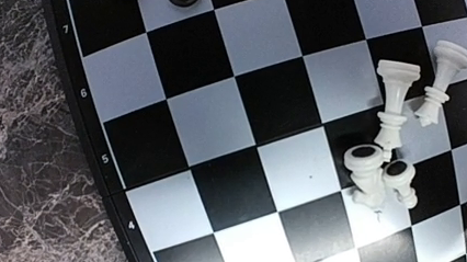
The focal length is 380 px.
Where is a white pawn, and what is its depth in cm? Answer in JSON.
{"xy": [364, 160], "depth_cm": 15.9}
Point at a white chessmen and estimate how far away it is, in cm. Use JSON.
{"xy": [454, 58], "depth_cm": 15.8}
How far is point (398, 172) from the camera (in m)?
0.167
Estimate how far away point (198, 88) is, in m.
0.159
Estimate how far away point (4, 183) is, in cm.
16.6
